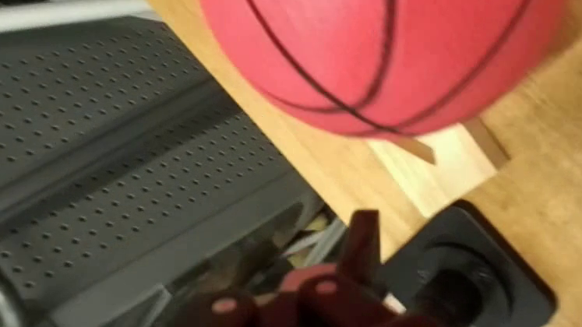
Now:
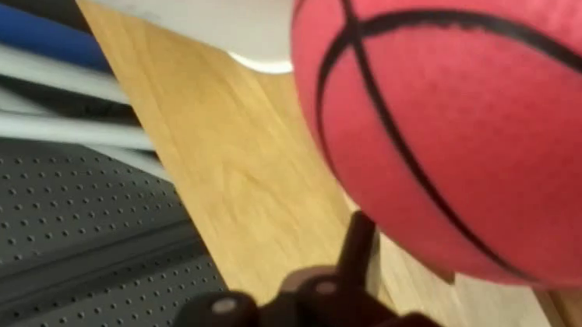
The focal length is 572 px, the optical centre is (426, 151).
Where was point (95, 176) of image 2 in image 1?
[162, 45]
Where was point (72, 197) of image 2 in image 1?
[149, 66]
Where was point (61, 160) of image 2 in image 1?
[130, 38]
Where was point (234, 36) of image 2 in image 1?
out of view
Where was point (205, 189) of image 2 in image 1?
out of view
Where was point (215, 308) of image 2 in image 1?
on the gripper
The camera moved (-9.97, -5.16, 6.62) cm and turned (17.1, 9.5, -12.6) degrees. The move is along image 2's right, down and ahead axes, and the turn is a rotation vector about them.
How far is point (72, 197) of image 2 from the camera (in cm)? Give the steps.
Same point in image 1: (149, 66)
Lens distortion: small
Corrected for the turn = (149, 66) rotated by (-17.1, -9.5, 12.6) degrees = (36, 162)
Disparity in x = 36 - 72 = -36 px
Pixels from centre = 36 - 426 = -390 px
Depth = (focal length * move right - pixels from centre * move ahead) / disparity = (572 * (-9.97) - (-390) * 6.62) / (-36) = (-5702.84 - (-2581.8)) / (-36) = -3121.04 / (-36) = 86.7 cm
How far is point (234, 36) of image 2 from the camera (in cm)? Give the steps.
Same point in image 1: out of view, so can't triangulate
Depth by eye ~ 22.5 cm
